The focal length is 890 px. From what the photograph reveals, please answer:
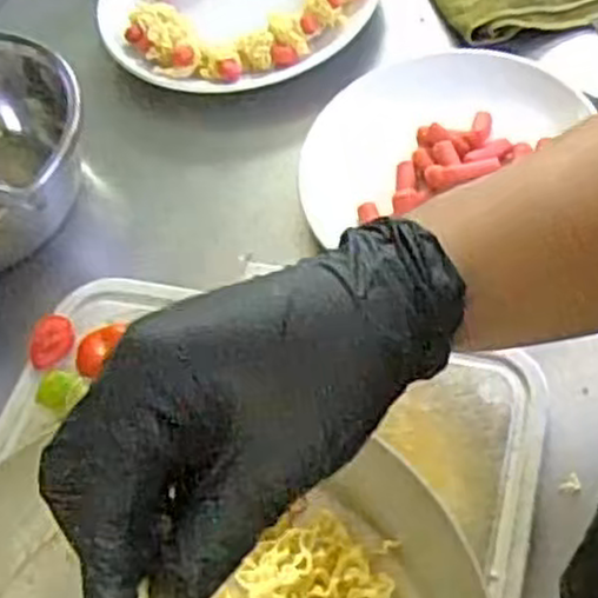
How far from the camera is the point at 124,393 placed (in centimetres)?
25.7

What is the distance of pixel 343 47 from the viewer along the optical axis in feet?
2.518

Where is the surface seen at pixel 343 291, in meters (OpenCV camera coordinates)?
(0.013, -0.002, 0.267)

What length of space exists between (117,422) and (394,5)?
631 millimetres

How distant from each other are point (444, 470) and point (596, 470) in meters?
0.098

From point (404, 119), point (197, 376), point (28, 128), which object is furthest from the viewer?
point (28, 128)

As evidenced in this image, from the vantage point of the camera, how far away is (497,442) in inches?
21.63

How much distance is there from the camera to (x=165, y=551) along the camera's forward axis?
25.9 centimetres

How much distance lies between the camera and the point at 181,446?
0.257 metres

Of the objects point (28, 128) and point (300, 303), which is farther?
point (28, 128)

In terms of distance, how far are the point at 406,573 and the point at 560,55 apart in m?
0.462

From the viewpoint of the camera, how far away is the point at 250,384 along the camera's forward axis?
0.853ft

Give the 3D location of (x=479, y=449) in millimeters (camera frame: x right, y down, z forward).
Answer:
(111, 91, 549)

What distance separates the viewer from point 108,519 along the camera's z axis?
25.9 centimetres

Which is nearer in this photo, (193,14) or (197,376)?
(197,376)

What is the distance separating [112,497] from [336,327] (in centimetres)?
7.6

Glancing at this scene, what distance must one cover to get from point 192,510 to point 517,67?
557 mm

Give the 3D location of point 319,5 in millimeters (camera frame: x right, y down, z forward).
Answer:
(18, -262, 778)

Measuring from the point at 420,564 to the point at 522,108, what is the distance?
1.196 feet

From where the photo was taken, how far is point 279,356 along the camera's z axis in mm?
261

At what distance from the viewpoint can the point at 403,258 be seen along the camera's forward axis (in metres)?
0.274

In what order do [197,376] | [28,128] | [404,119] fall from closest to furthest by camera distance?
[197,376], [404,119], [28,128]
